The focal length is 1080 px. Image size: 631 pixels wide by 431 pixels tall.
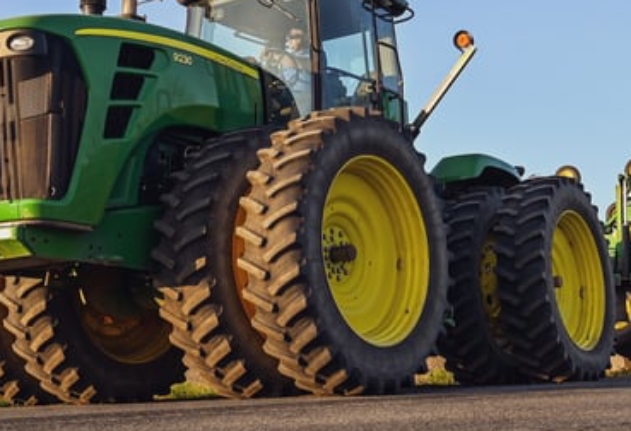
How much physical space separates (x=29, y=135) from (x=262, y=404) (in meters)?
2.07

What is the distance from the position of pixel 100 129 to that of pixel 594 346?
550 cm

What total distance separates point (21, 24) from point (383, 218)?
2.85 metres

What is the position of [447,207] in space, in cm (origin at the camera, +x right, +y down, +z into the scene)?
(110, -7, 905)

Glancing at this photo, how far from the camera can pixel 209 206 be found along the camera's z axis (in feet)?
21.2

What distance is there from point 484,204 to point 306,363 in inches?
127

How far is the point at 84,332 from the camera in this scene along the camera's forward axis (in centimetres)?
762

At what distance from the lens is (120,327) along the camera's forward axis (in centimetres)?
789

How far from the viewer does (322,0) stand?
330 inches

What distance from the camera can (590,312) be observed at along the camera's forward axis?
10.4 meters

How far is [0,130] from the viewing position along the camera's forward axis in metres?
6.49

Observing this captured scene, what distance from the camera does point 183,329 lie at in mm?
6368

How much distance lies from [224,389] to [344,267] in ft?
4.30

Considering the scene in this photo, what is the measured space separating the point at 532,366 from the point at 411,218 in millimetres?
2014

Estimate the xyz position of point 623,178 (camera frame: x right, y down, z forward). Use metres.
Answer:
(3.93, -0.47, 13.66)

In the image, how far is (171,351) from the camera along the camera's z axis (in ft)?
26.8

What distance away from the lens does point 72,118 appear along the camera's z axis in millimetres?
6383

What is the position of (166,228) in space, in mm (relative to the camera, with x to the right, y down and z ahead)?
(-874, 72, 6435)
